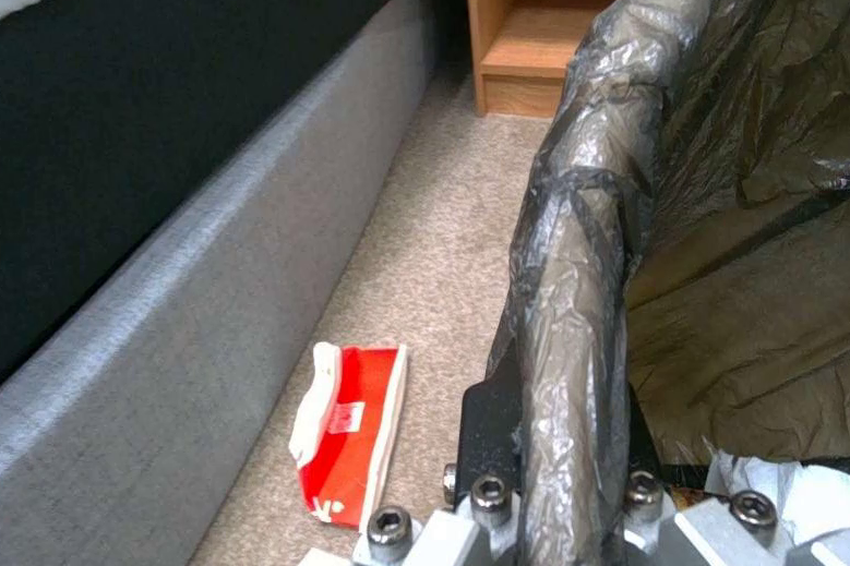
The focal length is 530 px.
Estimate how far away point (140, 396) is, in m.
0.43
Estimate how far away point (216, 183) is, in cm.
50.2
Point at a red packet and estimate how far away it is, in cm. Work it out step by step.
Position in the image: (347, 416)
Opposite edges: (295, 418), (394, 440)
Span in the image = sqrt((394 - 295)^2 + (440 - 418)^2) = 101 px
Real span ≈ 10.2 cm
Distance = focal length * real span / span in the image = 530 * 10.2 / 101 = 53.5 cm
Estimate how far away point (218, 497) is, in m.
0.52
